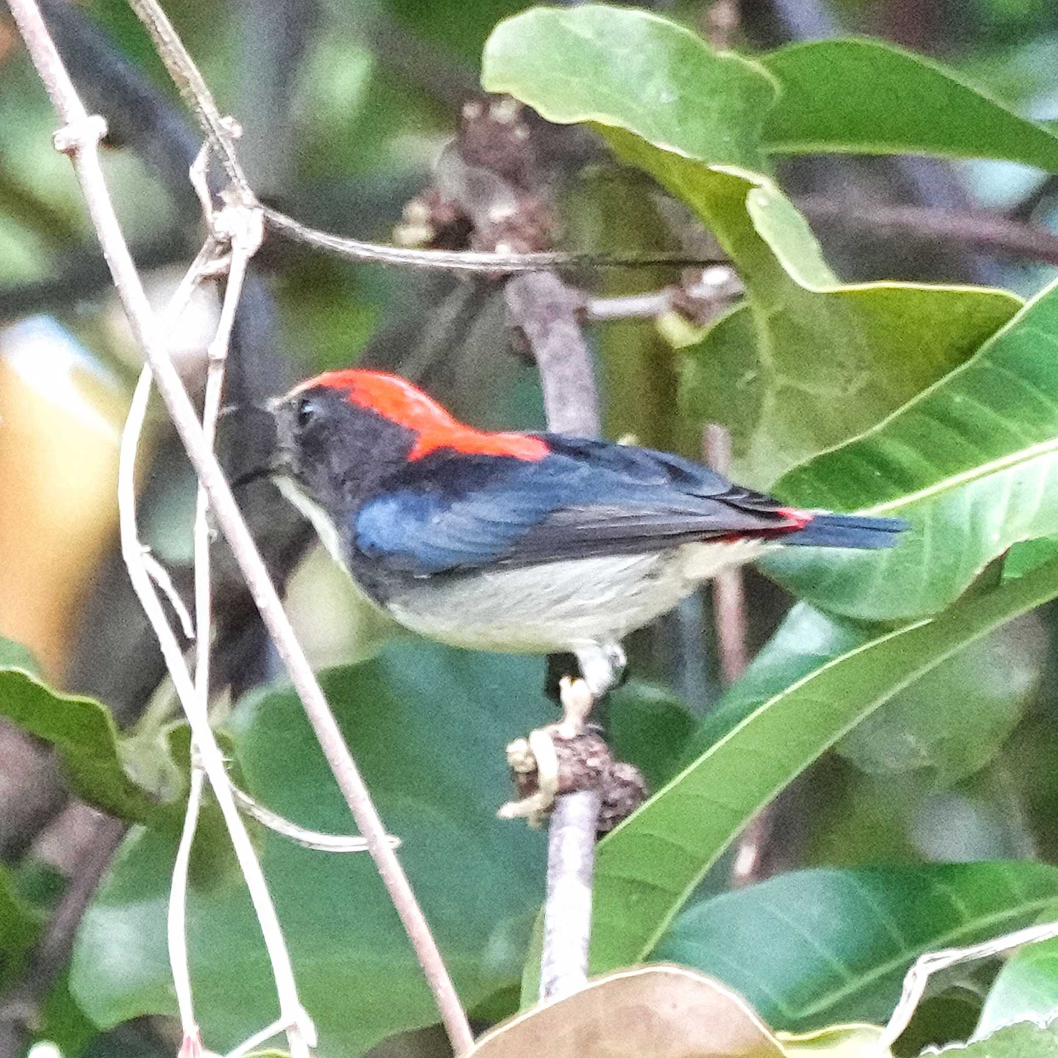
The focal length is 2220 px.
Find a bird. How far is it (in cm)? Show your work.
Pixel: (518, 522)
Edges: (270, 469), (894, 543)
Span in the image = √((894 − 270)² + (543 − 469)²) = 628 px
True span ≈ 8.8 cm
Depth = focal length × true span / span in the image = 2220 × 8.8 / 628 = 31.1 cm
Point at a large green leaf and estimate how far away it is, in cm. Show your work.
Pixel: (783, 271)
Edges: (555, 9), (885, 415)
Span in the image = √((885 − 555)² + (415 − 9)²) = 523 px
True span ≈ 6.1 cm
Depth = focal length × true span / span in the image = 2220 × 6.1 / 523 = 25.9 cm
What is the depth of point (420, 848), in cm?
28.7
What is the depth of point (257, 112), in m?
0.331
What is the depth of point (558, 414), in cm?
29.4
